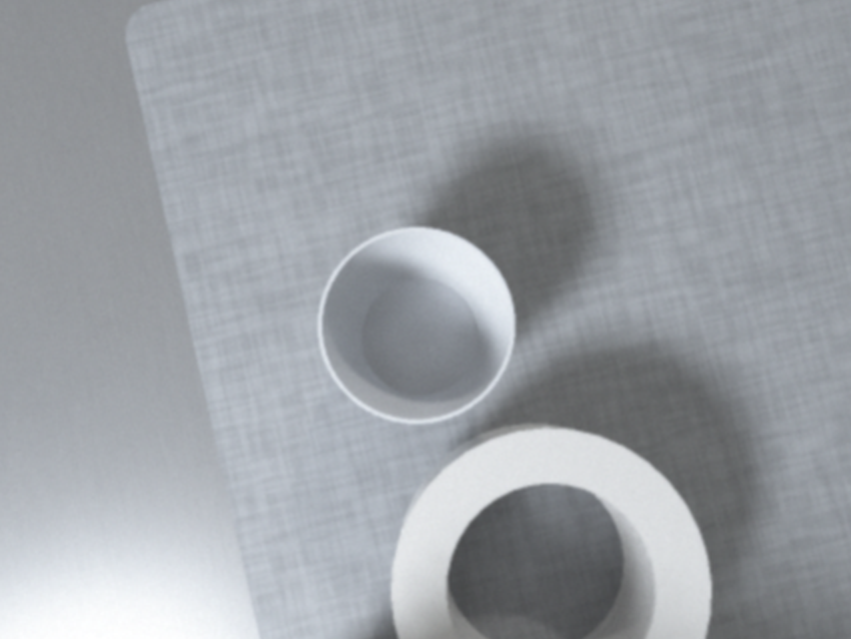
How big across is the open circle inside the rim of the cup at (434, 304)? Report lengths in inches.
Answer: 2.7 inches
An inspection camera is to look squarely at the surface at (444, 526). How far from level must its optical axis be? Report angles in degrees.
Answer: 90°
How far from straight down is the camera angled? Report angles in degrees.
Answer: 6°
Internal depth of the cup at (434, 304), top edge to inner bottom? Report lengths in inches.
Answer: 2.2 inches
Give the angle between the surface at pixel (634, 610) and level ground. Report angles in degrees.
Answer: 90°
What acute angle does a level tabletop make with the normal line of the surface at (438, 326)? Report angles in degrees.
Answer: 90°
